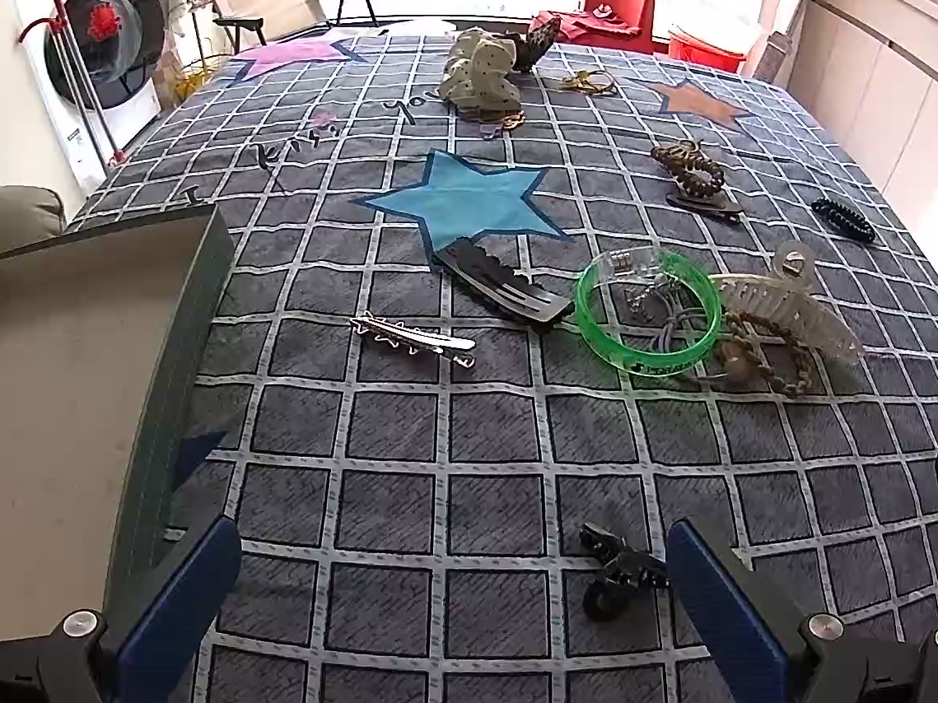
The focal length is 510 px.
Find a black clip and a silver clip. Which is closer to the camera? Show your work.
Black clip: pixel (630, 570), depth ~ 16.0 cm
Silver clip: pixel (392, 332), depth ~ 23.6 cm
Compare the depths: 16.0 < 23.6
Closer: black clip
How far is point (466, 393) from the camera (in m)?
0.224
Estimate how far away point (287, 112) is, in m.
0.403
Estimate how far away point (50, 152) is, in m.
0.862
